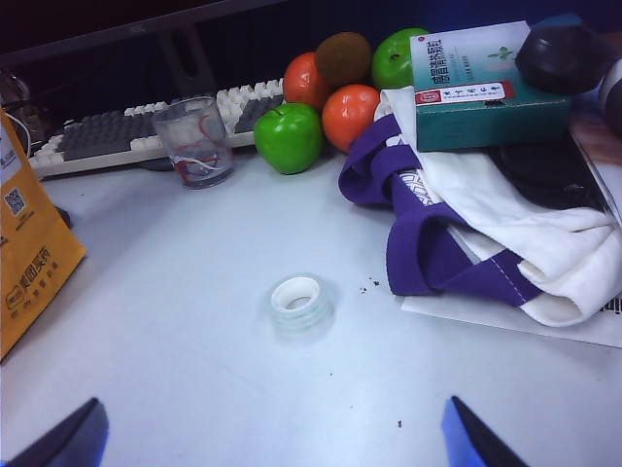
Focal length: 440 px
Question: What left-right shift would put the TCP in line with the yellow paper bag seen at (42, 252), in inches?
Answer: Best guess: 9.6 in left.

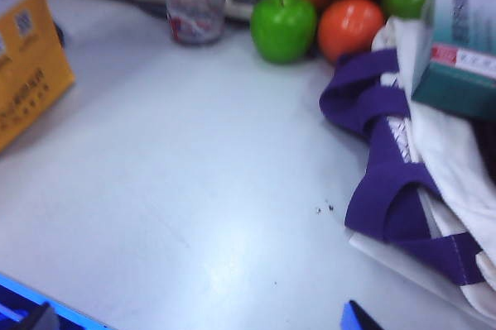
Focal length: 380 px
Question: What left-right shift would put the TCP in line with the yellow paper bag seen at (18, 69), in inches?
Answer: Best guess: 7.5 in left.

